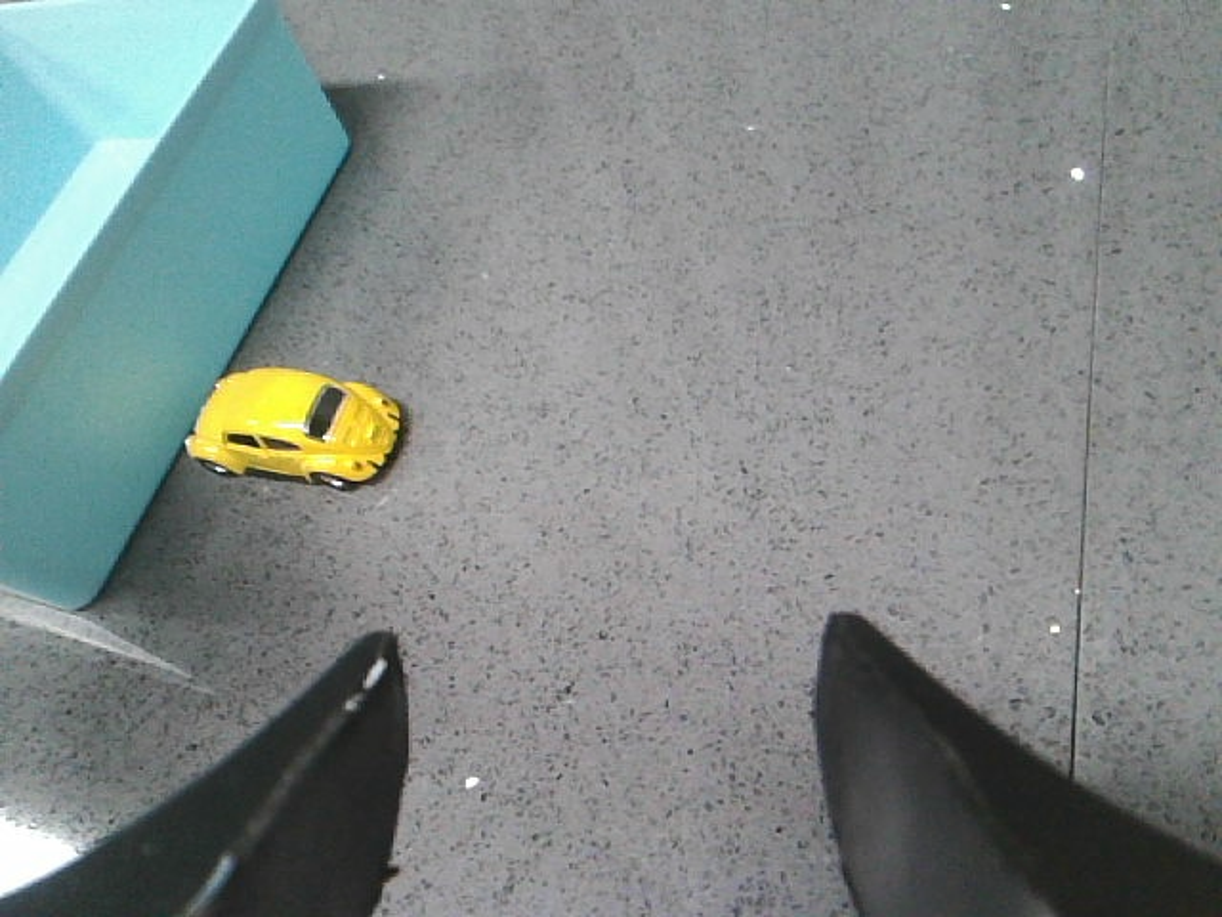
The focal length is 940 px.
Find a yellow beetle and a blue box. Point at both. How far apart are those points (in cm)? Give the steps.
Yellow beetle: pixel (281, 421), depth ≈ 40.8 cm
Blue box: pixel (176, 142), depth ≈ 43.5 cm
Offset across the image ≈ 14.0 cm
Depth offset = 43.5 − 40.8 = 2.7 cm
Total distance = √(offset across the image² + depth offset²) = √(14.0² + 2.7²) = 14.3 cm
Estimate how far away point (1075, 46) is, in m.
0.43
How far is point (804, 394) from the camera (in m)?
0.38
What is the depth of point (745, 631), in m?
0.34
